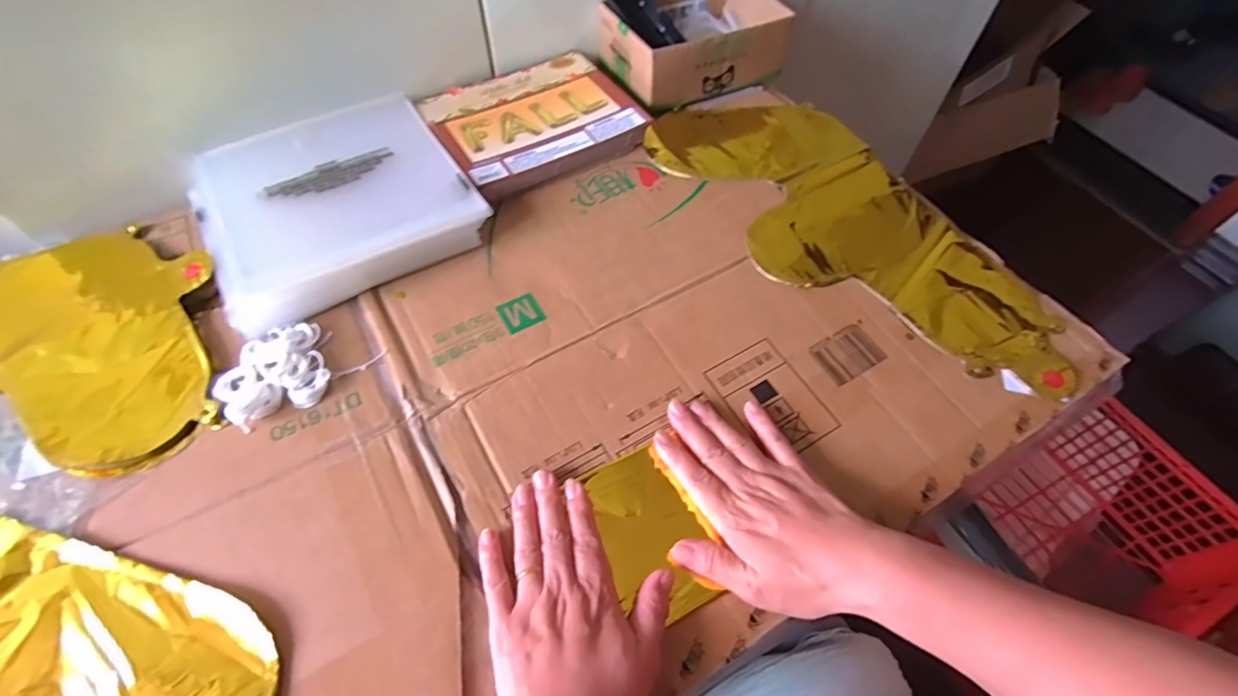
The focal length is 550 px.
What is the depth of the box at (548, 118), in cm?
58.7
